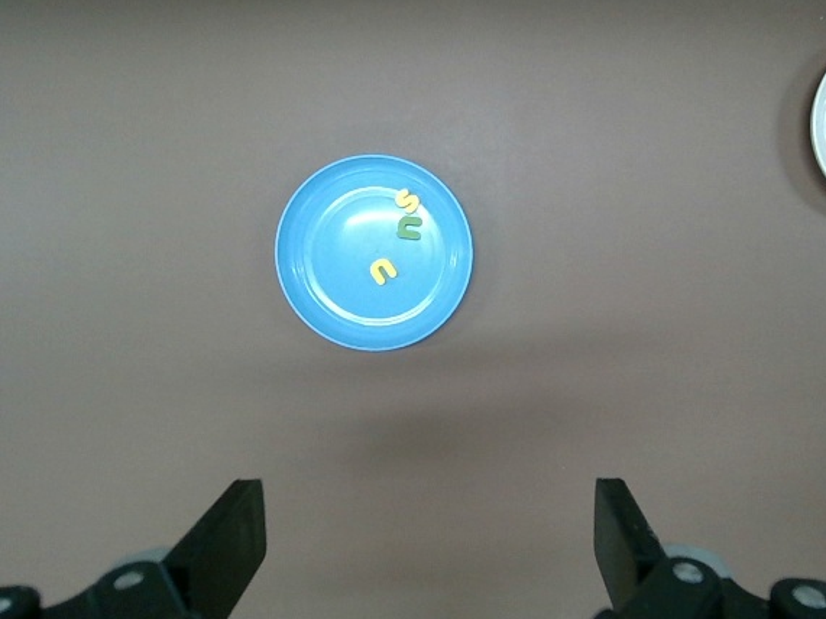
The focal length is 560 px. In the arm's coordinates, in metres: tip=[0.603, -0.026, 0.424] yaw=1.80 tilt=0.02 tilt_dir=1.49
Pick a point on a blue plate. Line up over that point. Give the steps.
Blue plate: pixel (373, 239)
Going straight down, the gripper lands at: (449, 300)
Gap right in the picture ≈ -0.076 m
Gap up in the picture ≈ 0.064 m
Picture right, in the arm's axes = (cos(yaw), sin(yaw)) = (cos(1.80), sin(1.80)) = (-0.227, 0.974)
Picture up, in the arm's axes = (-sin(yaw), cos(yaw)) = (-0.974, -0.227)
Move = gap right × picture right + gap up × picture up = -0.076 × (-0.227, 0.974) + 0.064 × (-0.974, -0.227) = (-0.045, -0.089) m
New position = tip + move = (0.603, -0.026) + (-0.045, -0.089) = (0.558, -0.115) m
Distance to move = √((-0.045)² + (-0.089)²) = 0.100 m
Already lined up (within 0.02 m)? 0.100 ≥ 0.02, so no
